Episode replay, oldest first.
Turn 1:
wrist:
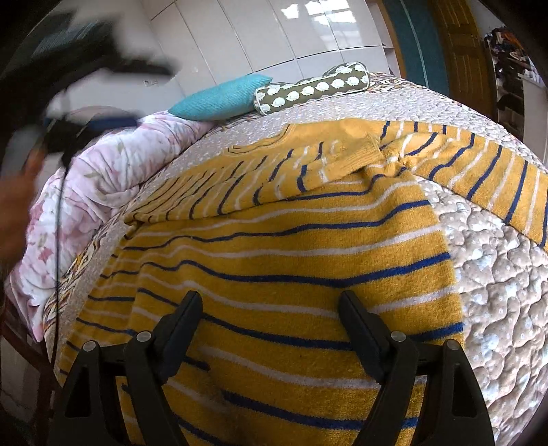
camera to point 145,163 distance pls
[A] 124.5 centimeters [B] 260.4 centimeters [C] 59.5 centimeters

C

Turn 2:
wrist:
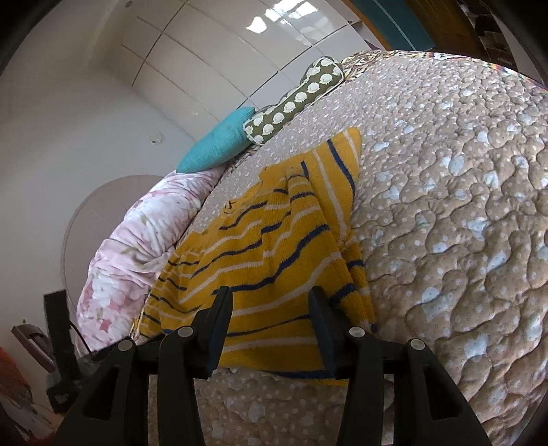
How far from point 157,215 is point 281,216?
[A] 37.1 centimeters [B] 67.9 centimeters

B

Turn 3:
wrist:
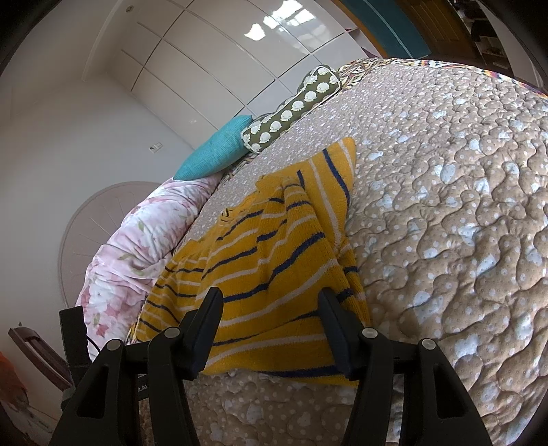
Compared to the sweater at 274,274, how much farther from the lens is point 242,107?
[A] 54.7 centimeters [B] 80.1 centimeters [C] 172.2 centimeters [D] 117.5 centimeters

C

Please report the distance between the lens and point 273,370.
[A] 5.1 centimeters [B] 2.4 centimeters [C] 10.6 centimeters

C

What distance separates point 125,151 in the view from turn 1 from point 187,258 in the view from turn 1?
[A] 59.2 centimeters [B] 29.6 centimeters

A

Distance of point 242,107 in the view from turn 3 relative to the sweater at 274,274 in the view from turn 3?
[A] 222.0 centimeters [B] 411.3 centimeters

A

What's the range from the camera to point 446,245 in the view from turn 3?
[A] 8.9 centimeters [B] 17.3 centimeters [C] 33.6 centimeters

A

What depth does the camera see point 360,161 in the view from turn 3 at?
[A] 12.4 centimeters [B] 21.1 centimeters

B

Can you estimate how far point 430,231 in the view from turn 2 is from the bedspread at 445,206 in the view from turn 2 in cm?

2.0 centimeters

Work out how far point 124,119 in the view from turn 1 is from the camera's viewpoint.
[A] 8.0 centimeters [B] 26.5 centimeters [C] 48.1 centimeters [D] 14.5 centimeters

D

